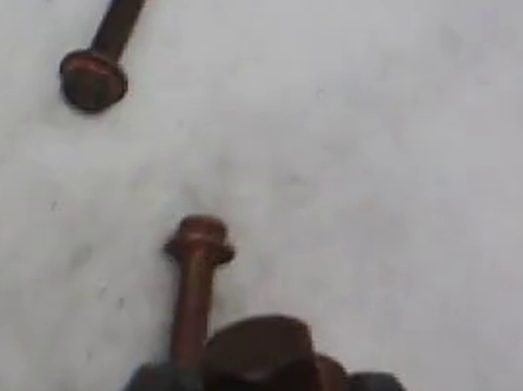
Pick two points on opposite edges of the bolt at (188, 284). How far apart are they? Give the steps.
True size ≈ 4.0 cm
Edge pixels: (170, 345), (210, 215)
Size in pixels = √((210 - 170)² + (345 - 215)²) = 136 px
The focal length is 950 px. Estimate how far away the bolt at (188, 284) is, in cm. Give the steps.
Distance = focal length · true size / size in pixels = 950 · 4.0 / 136 = 27.9 cm
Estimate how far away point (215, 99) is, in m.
0.32
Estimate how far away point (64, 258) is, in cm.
27.1
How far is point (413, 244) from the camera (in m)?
0.32
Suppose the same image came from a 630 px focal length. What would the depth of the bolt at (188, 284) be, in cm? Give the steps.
Distance = focal length · true size / size in pixels = 630 · 4.0 / 136 = 18.5 cm
